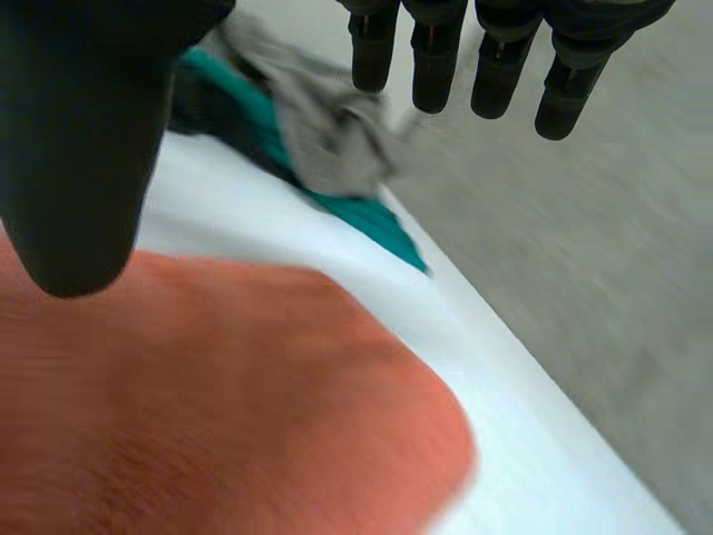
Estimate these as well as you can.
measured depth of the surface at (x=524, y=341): 674 mm
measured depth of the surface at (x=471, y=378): 436 mm
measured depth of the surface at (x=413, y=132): 907 mm
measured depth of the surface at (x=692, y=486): 514 mm
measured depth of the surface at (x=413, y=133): 907 mm
